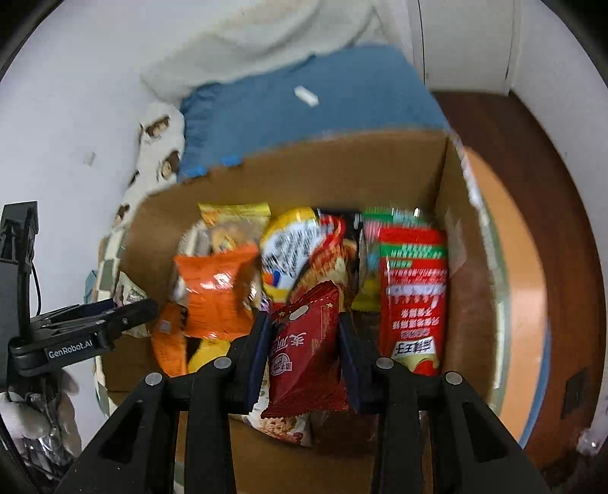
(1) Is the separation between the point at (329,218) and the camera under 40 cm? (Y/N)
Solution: Y
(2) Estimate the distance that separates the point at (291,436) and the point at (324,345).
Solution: 14.1 cm
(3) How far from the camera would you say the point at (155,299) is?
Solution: 24.4 cm
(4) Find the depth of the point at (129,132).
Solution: 91.8 cm
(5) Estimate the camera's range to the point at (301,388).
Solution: 9.0 cm
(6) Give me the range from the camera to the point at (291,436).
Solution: 16.8 cm
